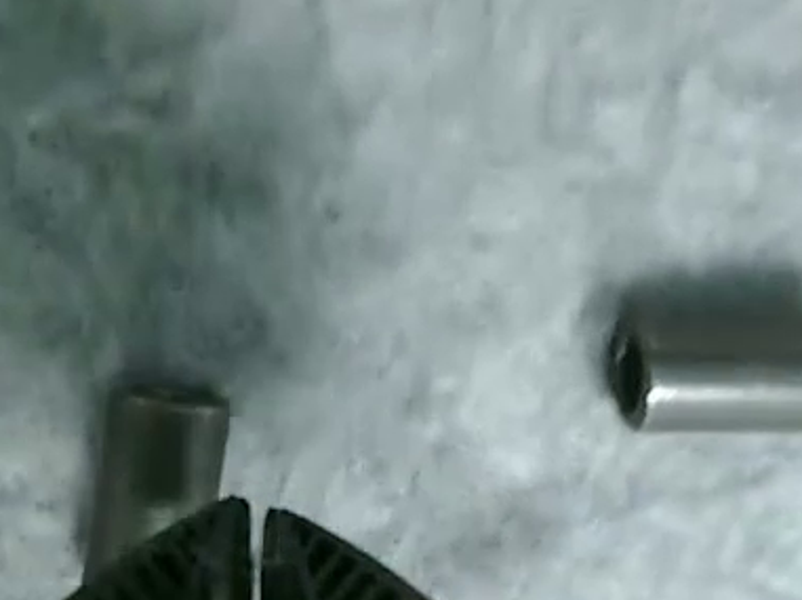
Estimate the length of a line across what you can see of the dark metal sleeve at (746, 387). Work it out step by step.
True size ~ 1.7 cm
Edges: (746, 316), (746, 430)
Apparent size = 430 - 316 = 114 px
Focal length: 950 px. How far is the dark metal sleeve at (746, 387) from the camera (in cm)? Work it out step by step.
Depth = focal length * true size / apparent size = 950 * 1.7 / 114 = 14.2 cm
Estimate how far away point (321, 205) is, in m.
0.141
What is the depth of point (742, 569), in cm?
15.0
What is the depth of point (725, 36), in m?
0.142
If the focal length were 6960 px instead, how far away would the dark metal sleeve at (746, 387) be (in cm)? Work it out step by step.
Depth = focal length * true size / apparent size = 6960 * 1.7 / 114 = 103.8 cm
